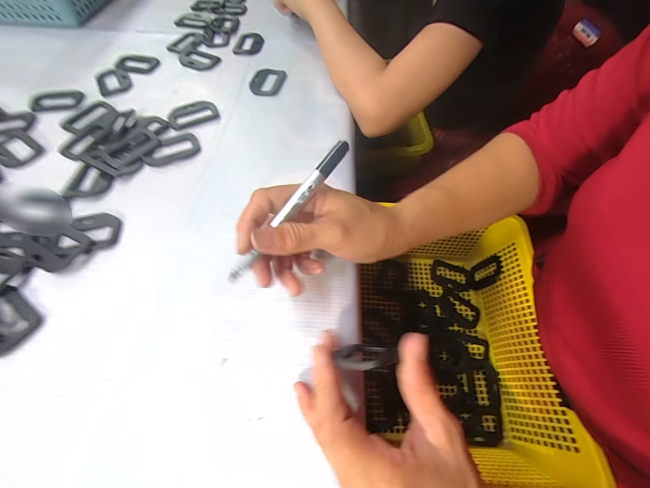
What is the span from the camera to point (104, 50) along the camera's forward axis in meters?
0.436

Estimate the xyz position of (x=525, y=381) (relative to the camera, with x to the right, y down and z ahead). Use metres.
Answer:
(0.233, 0.160, 0.324)

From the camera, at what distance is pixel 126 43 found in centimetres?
44.9

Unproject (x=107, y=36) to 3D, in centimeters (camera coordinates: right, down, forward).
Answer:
(-35.9, -34.2, 45.9)

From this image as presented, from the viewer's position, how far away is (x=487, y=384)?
369mm

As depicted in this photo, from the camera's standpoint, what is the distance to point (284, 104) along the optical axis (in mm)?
376

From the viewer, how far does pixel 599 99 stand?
214mm

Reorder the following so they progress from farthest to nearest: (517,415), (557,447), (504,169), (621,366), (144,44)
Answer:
1. (144,44)
2. (517,415)
3. (557,447)
4. (504,169)
5. (621,366)

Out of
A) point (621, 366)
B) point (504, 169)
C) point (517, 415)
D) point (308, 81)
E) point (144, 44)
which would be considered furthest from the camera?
point (144, 44)

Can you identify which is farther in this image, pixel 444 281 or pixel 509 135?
pixel 444 281

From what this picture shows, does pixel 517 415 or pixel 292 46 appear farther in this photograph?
pixel 292 46

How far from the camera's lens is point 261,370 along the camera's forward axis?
210 millimetres

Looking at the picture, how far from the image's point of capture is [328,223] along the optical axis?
187 millimetres

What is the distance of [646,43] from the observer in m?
0.185

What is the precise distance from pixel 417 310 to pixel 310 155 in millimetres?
267

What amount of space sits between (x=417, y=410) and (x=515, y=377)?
266 mm

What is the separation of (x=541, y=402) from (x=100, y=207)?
0.512m

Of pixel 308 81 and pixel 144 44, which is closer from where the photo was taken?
pixel 308 81

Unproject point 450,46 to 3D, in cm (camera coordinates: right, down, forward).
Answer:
(14.7, -23.1, 32.6)

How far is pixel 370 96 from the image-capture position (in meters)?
0.339

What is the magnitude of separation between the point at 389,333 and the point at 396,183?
14.33 inches

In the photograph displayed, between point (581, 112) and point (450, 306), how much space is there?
0.275 meters

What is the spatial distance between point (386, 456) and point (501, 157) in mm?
260
